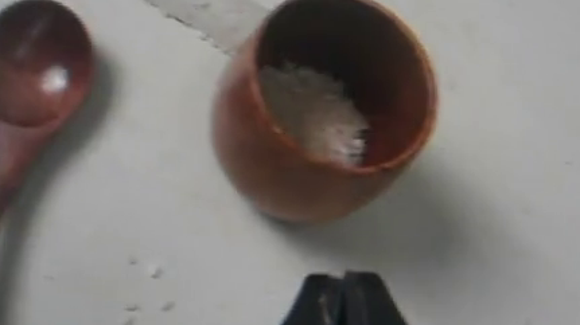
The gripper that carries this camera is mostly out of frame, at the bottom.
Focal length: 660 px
Measured from the fingertips, the little rice seen at <312, 112> is 15.5 cm away.
